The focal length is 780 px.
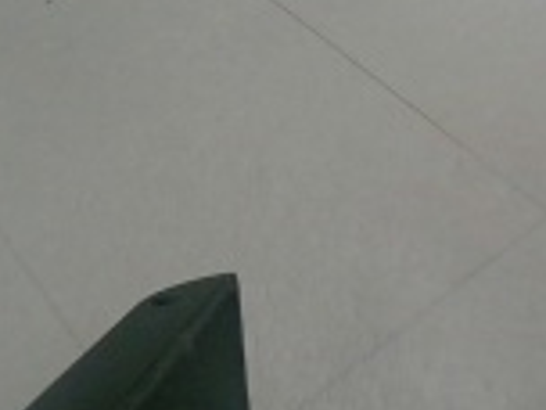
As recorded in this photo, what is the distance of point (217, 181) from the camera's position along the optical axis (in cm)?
19.2

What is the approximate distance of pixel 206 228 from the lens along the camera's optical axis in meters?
0.18

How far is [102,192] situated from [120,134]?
1.8 cm

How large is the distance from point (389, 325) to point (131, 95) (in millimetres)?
99

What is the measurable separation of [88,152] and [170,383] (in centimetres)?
13.6

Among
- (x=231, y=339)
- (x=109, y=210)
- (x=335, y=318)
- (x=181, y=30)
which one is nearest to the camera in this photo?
(x=231, y=339)

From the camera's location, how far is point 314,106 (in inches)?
7.97

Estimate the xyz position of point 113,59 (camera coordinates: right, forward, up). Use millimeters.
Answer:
(-40, 228, 38)

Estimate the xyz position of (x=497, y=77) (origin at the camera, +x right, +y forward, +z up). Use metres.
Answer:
(0.057, 0.196, 0.033)

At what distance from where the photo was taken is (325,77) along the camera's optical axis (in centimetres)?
20.8

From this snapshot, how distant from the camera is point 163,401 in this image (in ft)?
0.25

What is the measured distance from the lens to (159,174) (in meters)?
0.20

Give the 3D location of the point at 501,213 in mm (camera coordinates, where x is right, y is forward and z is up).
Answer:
(50, 169, -2)

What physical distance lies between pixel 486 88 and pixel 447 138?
0.02m

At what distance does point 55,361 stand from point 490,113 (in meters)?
0.11

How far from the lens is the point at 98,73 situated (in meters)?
0.23

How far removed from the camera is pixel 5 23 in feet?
0.81

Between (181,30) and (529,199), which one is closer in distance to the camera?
(529,199)

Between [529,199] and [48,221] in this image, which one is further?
[48,221]

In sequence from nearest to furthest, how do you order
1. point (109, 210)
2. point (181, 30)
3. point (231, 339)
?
1. point (231, 339)
2. point (109, 210)
3. point (181, 30)

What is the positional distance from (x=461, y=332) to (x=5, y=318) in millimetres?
96

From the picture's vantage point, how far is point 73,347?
0.17 m

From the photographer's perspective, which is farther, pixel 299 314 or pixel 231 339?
pixel 299 314
